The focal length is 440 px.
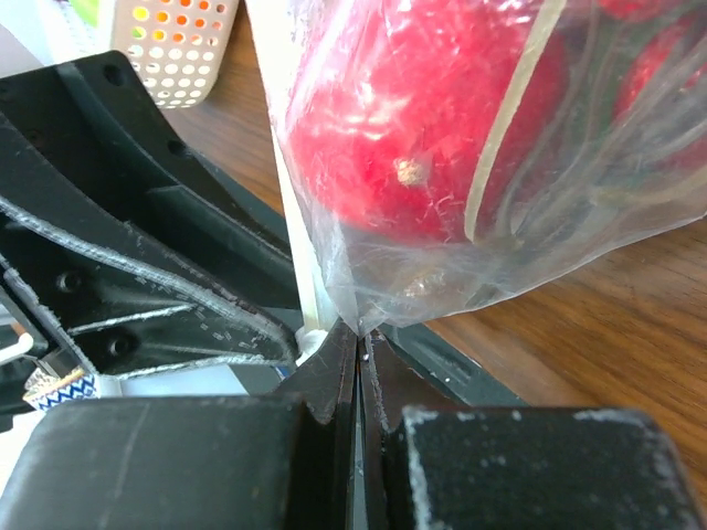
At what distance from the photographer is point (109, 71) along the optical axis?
0.155 metres

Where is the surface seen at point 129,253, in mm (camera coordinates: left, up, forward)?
(69, 5, 128)

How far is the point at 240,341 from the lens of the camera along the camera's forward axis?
0.458 ft

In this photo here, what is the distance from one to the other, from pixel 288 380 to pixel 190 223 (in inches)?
3.68

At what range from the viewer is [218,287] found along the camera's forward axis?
13.3cm

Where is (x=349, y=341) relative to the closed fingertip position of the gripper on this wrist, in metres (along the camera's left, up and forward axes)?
(0.002, -0.001, -0.034)

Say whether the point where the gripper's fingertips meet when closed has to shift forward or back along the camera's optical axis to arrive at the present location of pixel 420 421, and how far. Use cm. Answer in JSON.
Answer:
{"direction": "back", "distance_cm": 11.7}

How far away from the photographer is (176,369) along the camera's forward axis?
0.505ft

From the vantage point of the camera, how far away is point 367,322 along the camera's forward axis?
11.4cm

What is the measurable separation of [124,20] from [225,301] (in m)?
0.203

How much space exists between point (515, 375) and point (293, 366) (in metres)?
0.087

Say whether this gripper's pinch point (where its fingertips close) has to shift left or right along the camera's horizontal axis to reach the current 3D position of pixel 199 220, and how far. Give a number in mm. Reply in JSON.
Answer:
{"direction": "left", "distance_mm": 58}

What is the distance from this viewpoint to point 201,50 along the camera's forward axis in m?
0.286

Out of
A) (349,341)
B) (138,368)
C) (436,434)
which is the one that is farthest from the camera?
(138,368)

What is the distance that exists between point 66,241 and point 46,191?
1.5 cm

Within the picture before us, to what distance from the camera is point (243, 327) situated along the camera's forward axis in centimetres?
13.4

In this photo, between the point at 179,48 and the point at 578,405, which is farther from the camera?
the point at 179,48

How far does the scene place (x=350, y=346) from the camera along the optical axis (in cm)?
11.2

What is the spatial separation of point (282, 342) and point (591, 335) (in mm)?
102

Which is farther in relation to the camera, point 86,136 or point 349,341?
point 86,136

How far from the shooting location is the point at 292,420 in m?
0.035

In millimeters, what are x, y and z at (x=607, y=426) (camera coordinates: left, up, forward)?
(-18, -12, 32)

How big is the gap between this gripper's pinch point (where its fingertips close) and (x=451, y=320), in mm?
55

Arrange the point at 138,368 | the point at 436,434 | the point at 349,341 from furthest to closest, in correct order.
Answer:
the point at 138,368, the point at 349,341, the point at 436,434

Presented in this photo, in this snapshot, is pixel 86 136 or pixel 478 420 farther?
pixel 86 136

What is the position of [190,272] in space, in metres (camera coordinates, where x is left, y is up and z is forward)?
(0.053, 0.000, 0.133)

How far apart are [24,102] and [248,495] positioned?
6.49 inches
